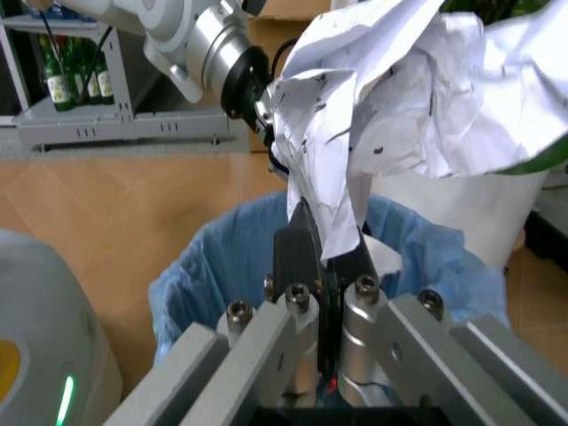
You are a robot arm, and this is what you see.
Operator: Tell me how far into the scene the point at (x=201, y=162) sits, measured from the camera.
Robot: I'd say 111.5 centimeters.
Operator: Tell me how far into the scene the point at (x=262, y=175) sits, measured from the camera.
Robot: I'd say 104.7 centimeters.
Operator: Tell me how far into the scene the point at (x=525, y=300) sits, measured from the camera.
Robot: I'd say 67.1 centimeters.
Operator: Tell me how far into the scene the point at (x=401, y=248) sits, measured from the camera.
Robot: I'd say 28.8 centimeters.
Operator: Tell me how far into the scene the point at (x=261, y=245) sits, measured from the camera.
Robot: I'd say 31.4 centimeters.
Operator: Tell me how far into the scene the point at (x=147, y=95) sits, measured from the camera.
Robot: I'd say 137.1 centimeters.
